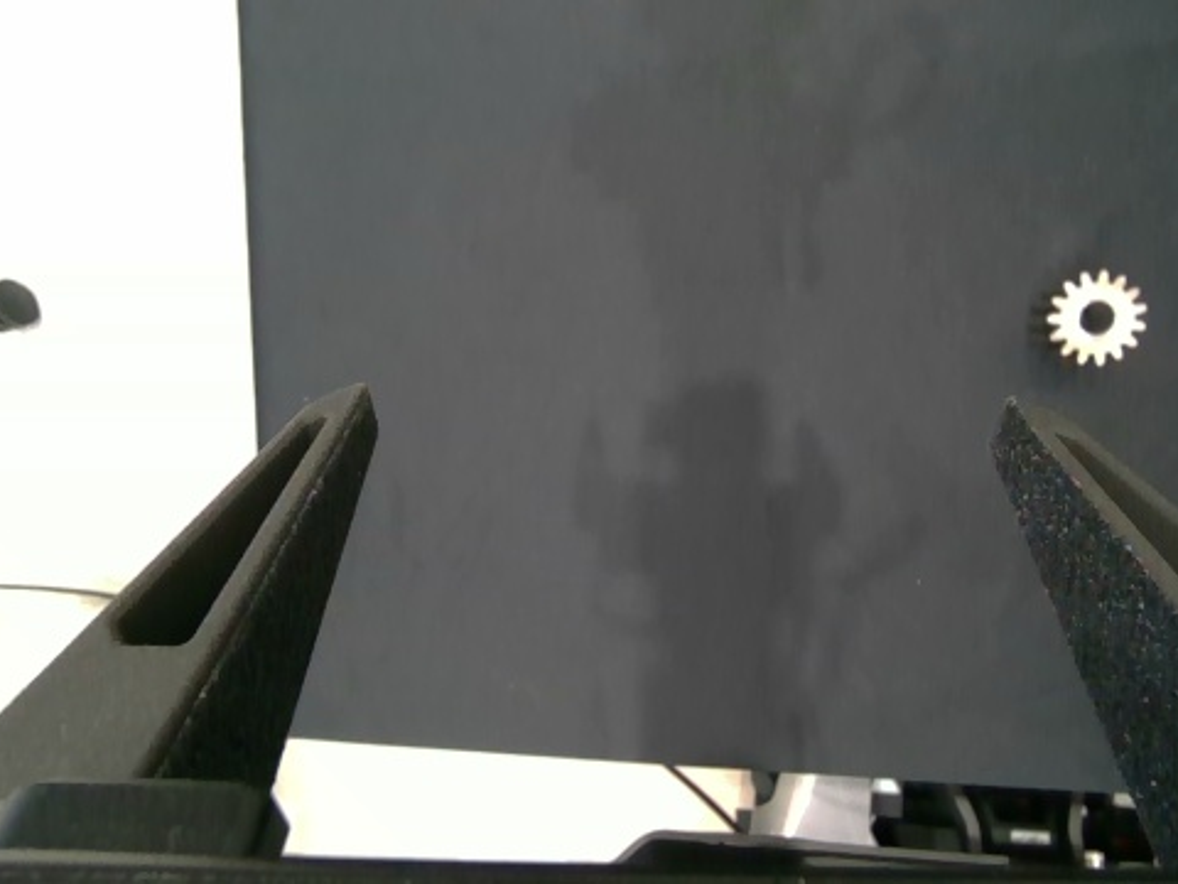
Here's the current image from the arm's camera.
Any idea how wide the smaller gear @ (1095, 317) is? 40 millimetres
